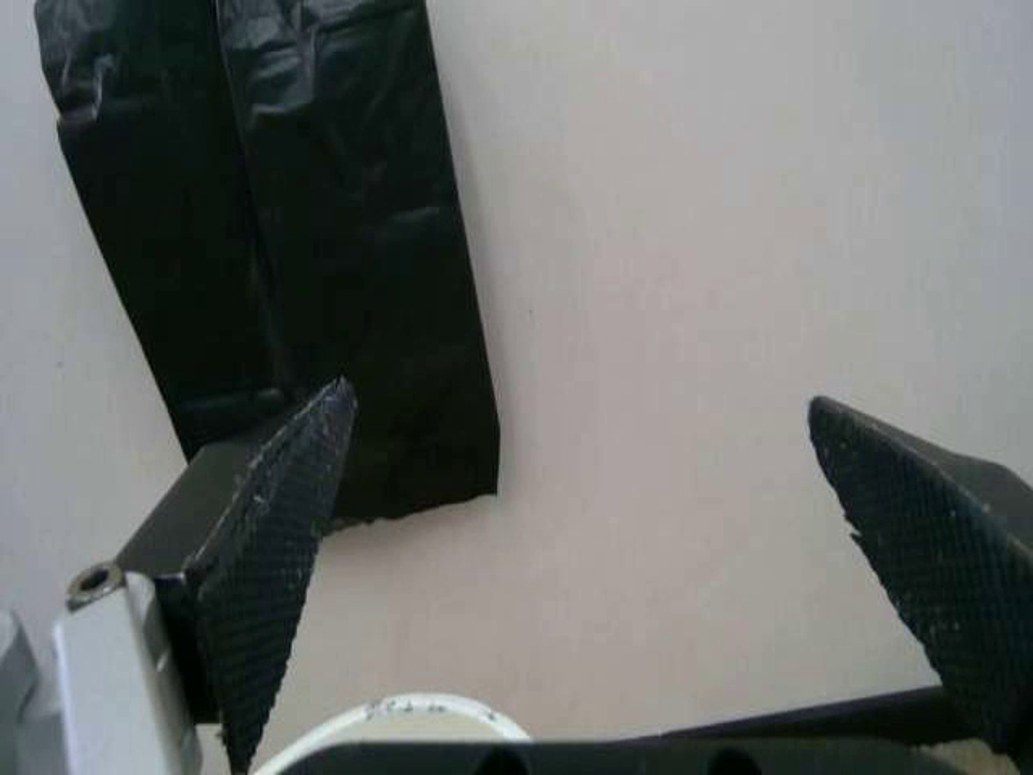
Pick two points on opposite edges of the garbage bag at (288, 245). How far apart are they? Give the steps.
True span ≈ 30.9 cm
Edge pixels: (112, 277), (461, 215)
Span in pixels = sqrt((461 - 112)^2 + (277 - 215)^2) = 354 px
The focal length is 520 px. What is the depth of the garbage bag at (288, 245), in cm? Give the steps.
Depth = focal length * true span / span in pixels = 520 * 30.9 / 354 = 45.4 cm
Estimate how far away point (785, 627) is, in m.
0.57
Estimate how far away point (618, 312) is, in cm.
50.9
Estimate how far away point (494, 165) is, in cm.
48.5
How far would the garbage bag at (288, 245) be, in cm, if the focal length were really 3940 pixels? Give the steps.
Depth = focal length * true span / span in pixels = 3940 * 30.9 / 354 = 343.9 cm
